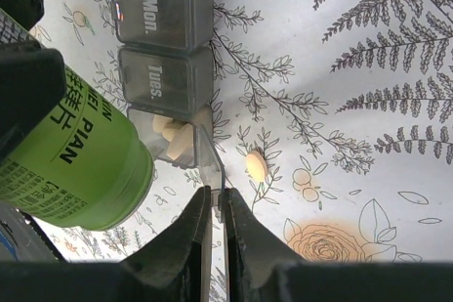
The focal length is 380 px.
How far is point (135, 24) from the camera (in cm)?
15.9
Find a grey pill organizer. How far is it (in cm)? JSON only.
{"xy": [163, 12], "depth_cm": 15.1}
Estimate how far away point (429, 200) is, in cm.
16.4
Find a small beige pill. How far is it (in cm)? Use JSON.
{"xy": [257, 164], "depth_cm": 19.3}
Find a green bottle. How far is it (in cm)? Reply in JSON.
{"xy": [81, 171], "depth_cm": 12.3}
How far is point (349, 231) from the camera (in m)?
0.19
